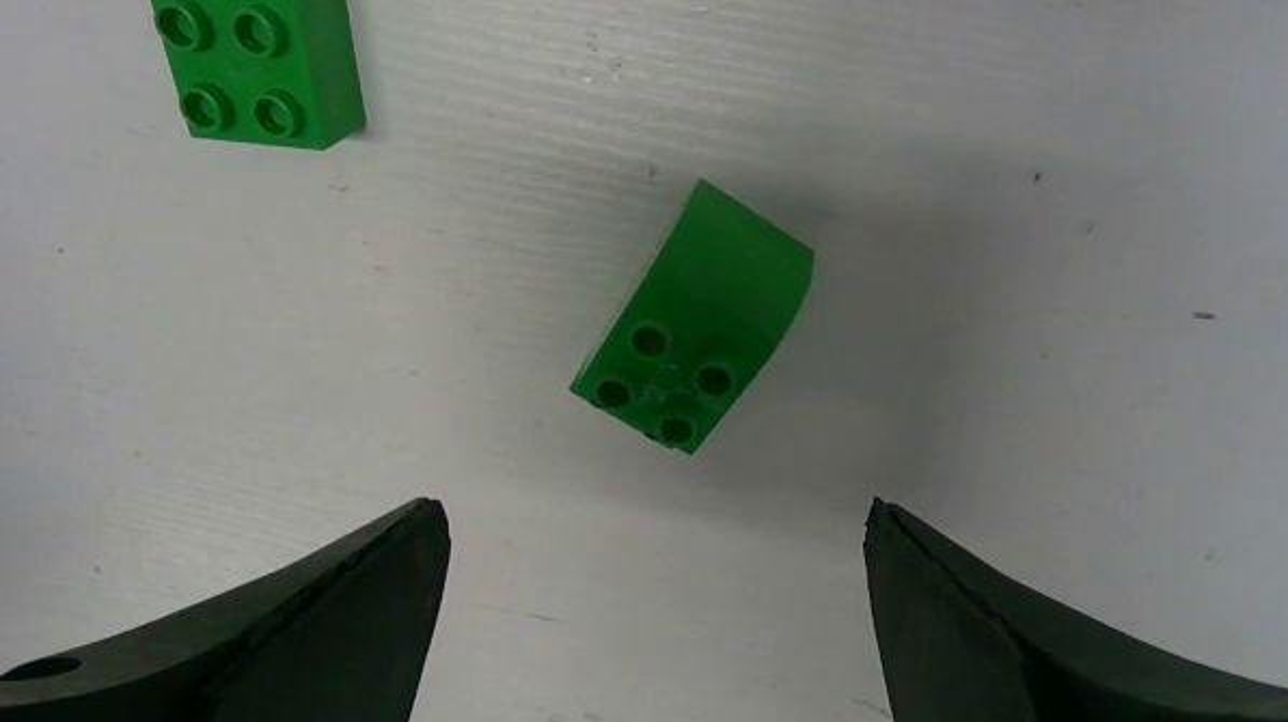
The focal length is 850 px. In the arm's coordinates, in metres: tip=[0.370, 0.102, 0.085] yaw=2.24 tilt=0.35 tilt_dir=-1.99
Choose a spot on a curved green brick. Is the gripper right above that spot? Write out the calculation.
Curved green brick: pixel (695, 317)
Spot straight below the gripper: (694, 399)
Offset right in the picture ~ -0.001 m
Offset up in the picture ~ 0.018 m
Picture right, in the arm's axes = (cos(yaw), sin(yaw)) = (cos(2.24), sin(2.24)) = (-0.620, 0.784)
Picture up, in the arm's axes = (-sin(yaw), cos(yaw)) = (-0.784, -0.620)
Move = offset right * picture right + offset up * picture up = -0.001 * (-0.620, 0.784) + 0.018 * (-0.784, -0.620) = (-0.013, -0.012) m
New position = tip + move = (0.370, 0.102) + (-0.013, -0.012) = (0.357, 0.090) m
Length of the move = sqrt((-0.013)**2 + (-0.012)**2) = 0.018 m
Lined up (within 0.02 m)? 0.018 < 0.02, so yes
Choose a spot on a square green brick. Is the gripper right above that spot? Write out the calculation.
Square green brick: pixel (244, 59)
Spot straight below the gripper: (694, 399)
Offset right in the picture ~ -0.094 m
Offset up in the picture ~ 0.064 m
Picture right, in the arm's axes = (cos(yaw), sin(yaw)) = (cos(2.24), sin(2.24)) = (-0.620, 0.784)
Picture up, in the arm's axes = (-sin(yaw), cos(yaw)) = (-0.784, -0.620)
Move = offset right * picture right + offset up * picture up = -0.094 * (-0.620, 0.784) + 0.064 * (-0.784, -0.620) = (0.008, -0.113) m
New position = tip + move = (0.370, 0.102) + (0.008, -0.113) = (0.378, -0.011) m
Length of the move = sqrt(0.008**2 + (-0.113)**2) = 0.113 m
Lined up (within 0.02 m)? 0.113 >= 0.02, so no
